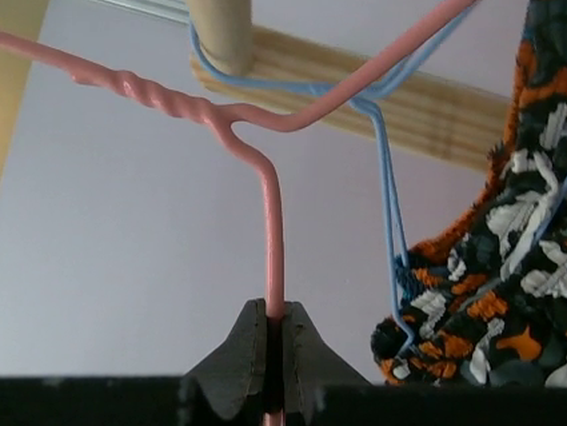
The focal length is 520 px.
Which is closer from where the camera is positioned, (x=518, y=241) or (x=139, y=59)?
(x=518, y=241)

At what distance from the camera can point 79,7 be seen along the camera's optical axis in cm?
82.6

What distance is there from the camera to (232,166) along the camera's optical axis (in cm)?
85.9

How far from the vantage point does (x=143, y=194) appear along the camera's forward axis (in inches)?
33.27

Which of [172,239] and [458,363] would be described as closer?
[458,363]

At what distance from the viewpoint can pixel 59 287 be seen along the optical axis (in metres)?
0.837

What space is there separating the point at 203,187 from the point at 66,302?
28.9 cm

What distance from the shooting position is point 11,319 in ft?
2.729

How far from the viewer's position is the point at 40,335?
837 millimetres

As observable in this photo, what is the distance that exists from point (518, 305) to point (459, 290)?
0.034 metres

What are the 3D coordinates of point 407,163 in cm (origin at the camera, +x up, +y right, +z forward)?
(8.3, 21.3, 90.3)

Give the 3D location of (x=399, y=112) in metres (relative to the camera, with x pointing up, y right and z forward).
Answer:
(0.064, 0.075, 0.340)

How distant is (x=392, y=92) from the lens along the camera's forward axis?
1.100 ft

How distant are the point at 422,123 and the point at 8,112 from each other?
0.772 m

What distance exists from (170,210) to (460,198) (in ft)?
1.629

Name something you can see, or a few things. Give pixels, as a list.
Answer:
- bare pink hanger (272, 221)
- blue hanger (388, 207)

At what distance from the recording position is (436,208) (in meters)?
0.908
